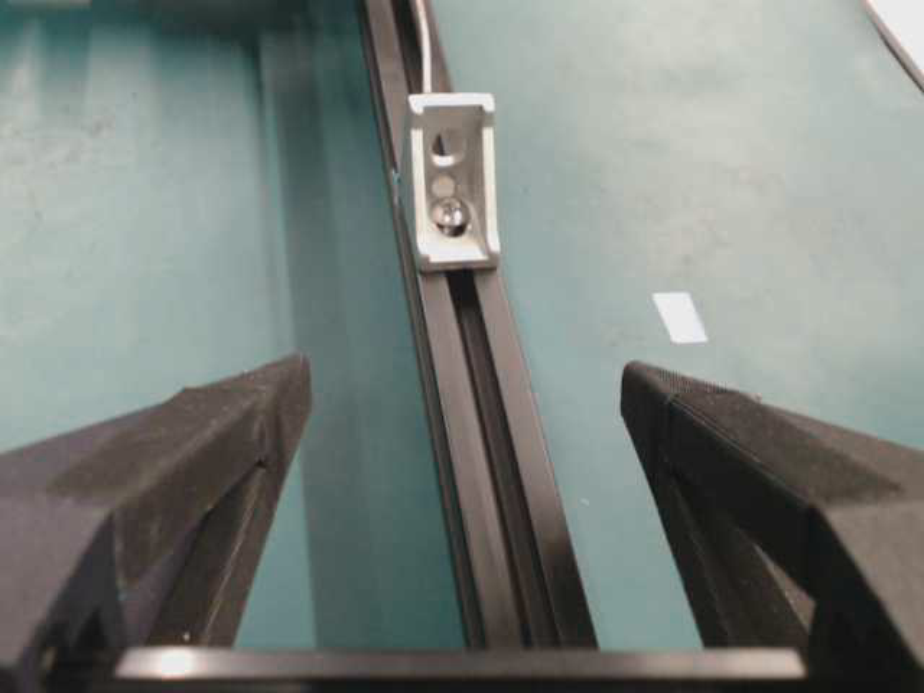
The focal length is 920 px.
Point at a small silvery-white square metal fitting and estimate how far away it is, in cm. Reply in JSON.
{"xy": [448, 166], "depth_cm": 21.2}
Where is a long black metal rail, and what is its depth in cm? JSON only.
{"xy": [517, 578], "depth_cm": 16.2}
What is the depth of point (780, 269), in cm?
27.0
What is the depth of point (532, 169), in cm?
28.6
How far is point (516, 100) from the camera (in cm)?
30.8
